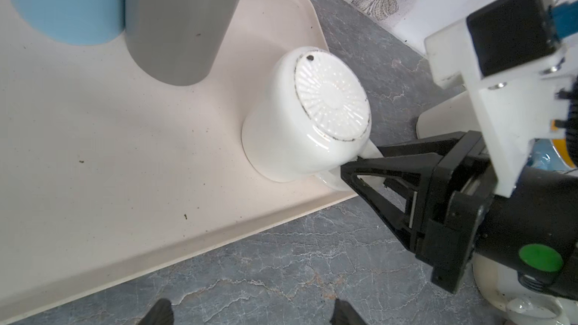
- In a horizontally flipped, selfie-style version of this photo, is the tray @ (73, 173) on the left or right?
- right
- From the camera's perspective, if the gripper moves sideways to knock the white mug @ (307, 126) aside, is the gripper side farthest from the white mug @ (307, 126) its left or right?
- left
